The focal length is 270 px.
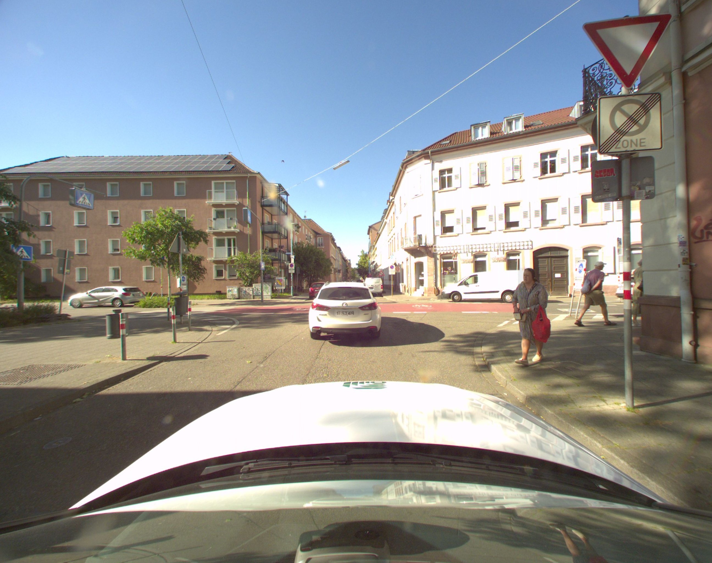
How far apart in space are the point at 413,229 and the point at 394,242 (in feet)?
38.3

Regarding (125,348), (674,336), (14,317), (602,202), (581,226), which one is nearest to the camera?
(602,202)

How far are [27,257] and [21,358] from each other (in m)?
9.64

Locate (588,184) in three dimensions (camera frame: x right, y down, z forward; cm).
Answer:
(251, -104, 294)

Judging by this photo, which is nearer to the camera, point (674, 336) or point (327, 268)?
point (674, 336)

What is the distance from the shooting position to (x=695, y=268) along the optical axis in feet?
12.6

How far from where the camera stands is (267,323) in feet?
31.3

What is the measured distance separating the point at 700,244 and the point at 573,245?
1844 centimetres

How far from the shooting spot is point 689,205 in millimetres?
3873

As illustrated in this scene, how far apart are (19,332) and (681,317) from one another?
50.9 feet

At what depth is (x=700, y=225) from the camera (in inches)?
148

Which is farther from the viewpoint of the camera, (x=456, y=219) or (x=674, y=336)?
(x=456, y=219)

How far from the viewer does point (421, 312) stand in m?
11.7

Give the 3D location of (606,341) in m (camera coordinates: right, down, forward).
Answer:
(4.73, 1.18, 5.14)

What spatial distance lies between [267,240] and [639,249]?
29586 mm

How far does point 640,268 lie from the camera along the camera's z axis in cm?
451

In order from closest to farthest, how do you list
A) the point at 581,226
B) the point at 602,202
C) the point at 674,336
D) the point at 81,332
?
the point at 602,202 → the point at 674,336 → the point at 81,332 → the point at 581,226

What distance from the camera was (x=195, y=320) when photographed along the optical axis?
33.8 feet

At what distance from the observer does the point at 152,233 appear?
17.6 metres

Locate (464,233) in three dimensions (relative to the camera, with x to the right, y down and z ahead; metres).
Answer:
(8.41, -3.72, 21.69)

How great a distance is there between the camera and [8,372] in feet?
14.2

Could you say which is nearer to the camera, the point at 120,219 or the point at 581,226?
the point at 581,226

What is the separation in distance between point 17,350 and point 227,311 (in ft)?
25.7
